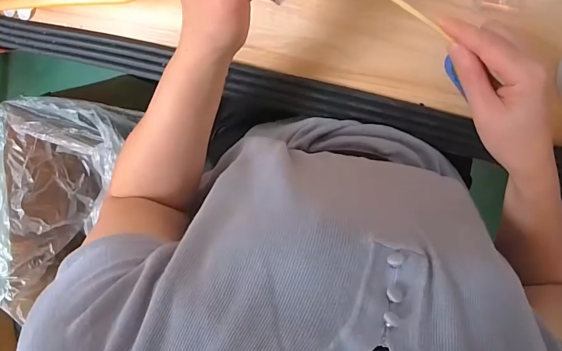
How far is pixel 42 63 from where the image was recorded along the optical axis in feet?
3.839

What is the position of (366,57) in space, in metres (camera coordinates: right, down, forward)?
(0.102, -0.135, 0.439)

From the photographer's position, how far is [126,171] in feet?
1.161

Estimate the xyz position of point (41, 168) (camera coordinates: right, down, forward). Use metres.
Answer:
(-0.508, 0.001, 0.728)

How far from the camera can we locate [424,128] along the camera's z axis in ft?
1.468

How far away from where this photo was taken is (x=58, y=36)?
0.451 meters

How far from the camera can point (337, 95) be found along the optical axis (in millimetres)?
447

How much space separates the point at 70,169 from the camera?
79.4cm

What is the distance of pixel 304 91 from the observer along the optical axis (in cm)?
44.7

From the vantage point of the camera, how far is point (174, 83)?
0.963 ft

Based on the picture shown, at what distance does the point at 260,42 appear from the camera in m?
0.449
